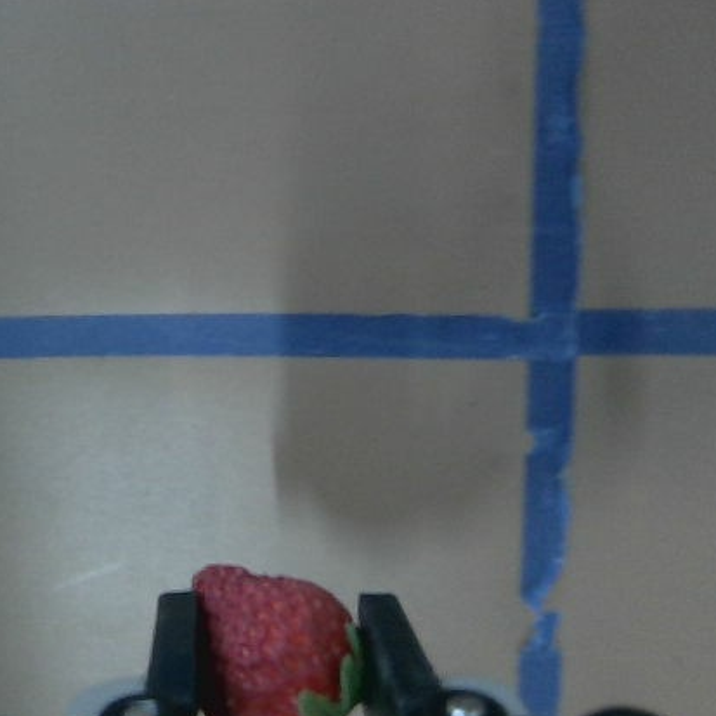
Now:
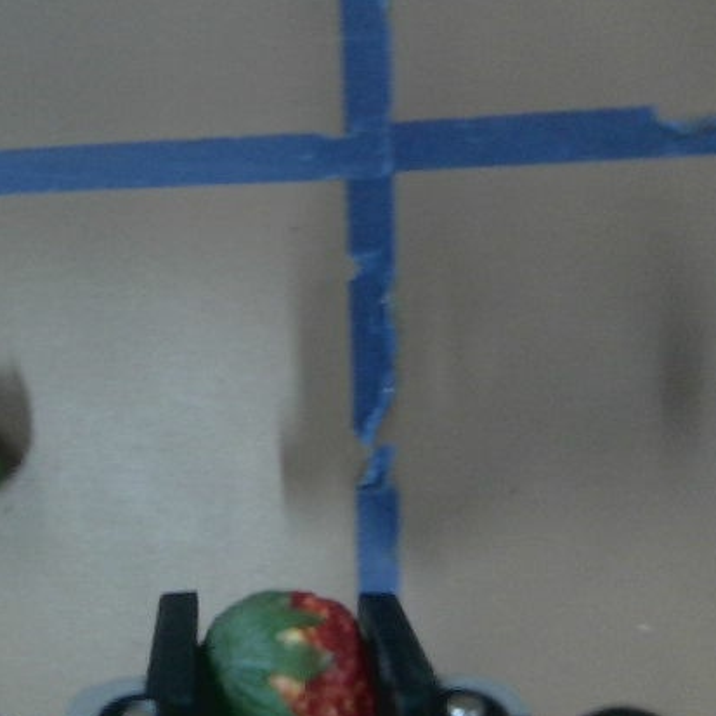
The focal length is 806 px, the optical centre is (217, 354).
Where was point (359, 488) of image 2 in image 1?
[524, 652]
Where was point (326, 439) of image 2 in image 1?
[493, 604]
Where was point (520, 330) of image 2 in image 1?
[694, 509]
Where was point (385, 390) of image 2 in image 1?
[555, 561]
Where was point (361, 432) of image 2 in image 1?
[528, 598]
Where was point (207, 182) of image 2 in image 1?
[387, 356]
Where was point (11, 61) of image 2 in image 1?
[193, 230]
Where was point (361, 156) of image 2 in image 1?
[545, 340]
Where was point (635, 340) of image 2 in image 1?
out of view
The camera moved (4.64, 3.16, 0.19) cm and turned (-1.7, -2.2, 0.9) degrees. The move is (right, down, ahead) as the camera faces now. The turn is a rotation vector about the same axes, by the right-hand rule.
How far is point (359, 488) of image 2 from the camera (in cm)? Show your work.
Match in image 1: (524, 652)
Lens distortion: small
Without the rotation = (524, 652) rotated by (1.7, 2.2, -0.9) degrees = (561, 624)
Disparity in x = 561 - 359 = 202 px
Pixels from centre = 561 - 217 = 344 px
Depth = (focal length * move right - pixels from centre * move ahead) / disparity = (806 * 4.64 - 344 * 0.19) / 202 = (3739.84 - 65.36) / 202 = 3674.48 / 202 = 18.2 cm
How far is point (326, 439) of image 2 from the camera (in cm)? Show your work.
Match in image 1: (493, 604)
Lens distortion: small
Without the rotation = (493, 604) rotated by (1.7, 2.2, -0.9) degrees = (529, 577)
Disparity in x = 529 - 326 = 203 px
Pixels from centre = 529 - 217 = 312 px
Depth = (focal length * move right - pixels from centre * move ahead) / disparity = (806 * 4.64 - 312 * 0.19) / 203 = (3739.84 - 59.28) / 203 = 3680.56 / 203 = 18.1 cm
